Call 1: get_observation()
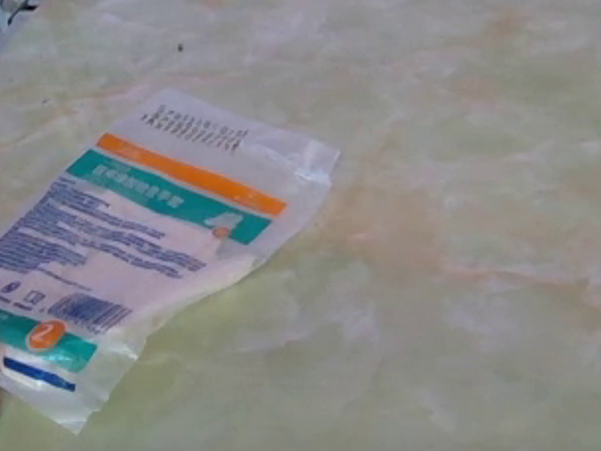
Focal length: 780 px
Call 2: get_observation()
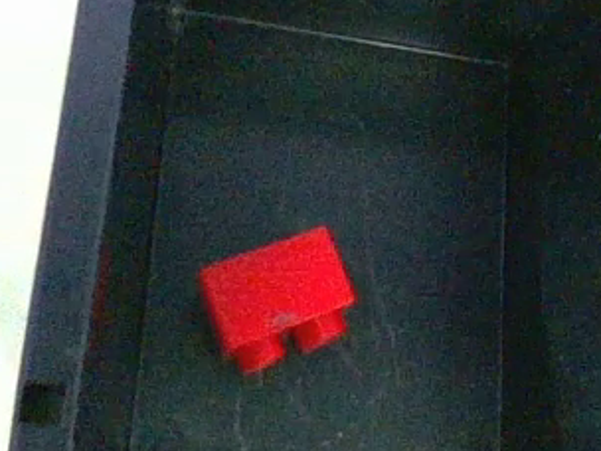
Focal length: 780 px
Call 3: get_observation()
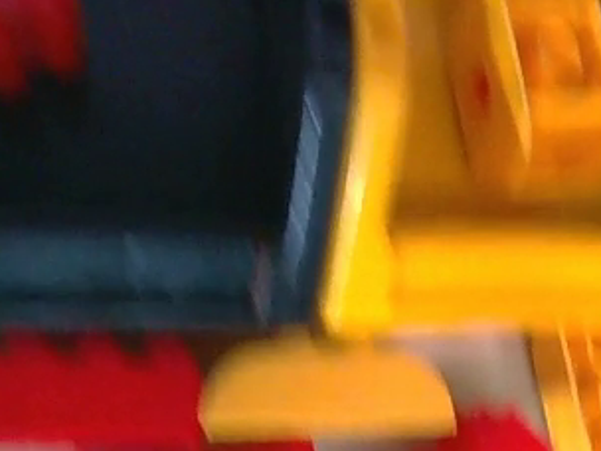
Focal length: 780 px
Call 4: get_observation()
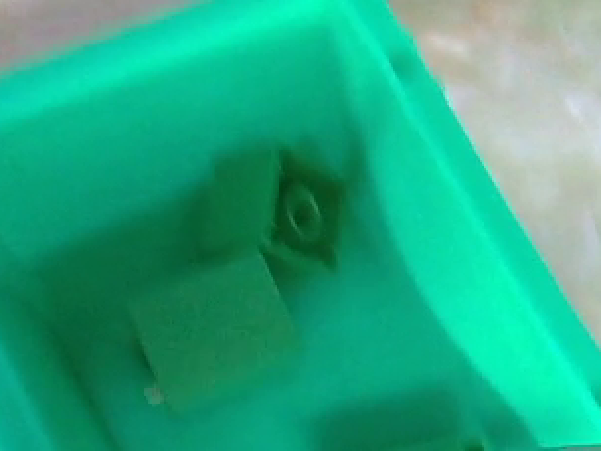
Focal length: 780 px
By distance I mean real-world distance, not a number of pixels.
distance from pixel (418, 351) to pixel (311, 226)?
5.2 cm.
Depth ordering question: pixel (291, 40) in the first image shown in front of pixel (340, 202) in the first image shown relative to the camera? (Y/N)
N.
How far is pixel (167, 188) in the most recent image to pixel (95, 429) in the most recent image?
6.8 cm.
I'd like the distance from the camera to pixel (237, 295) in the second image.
17.6 cm.
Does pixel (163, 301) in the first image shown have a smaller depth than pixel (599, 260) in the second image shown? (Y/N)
N.
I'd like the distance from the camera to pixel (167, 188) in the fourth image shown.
22.3 cm.
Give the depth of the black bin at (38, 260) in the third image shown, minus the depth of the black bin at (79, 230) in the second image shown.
4.5 cm.
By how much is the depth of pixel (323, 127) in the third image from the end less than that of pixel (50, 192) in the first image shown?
5.0 cm.
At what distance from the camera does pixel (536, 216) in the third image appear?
24.5 cm.
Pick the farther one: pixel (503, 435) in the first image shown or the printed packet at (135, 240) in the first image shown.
The printed packet at (135, 240) in the first image shown.
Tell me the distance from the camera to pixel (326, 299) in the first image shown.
22.8 cm.
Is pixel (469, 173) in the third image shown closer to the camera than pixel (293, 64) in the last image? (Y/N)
N.
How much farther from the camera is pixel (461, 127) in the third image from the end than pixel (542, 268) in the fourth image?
5.8 cm.
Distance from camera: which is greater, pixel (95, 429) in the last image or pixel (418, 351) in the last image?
Pixel (418, 351) in the last image.
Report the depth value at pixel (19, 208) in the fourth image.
20.4 cm.
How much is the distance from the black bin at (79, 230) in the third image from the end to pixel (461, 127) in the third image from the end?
13.3 cm.
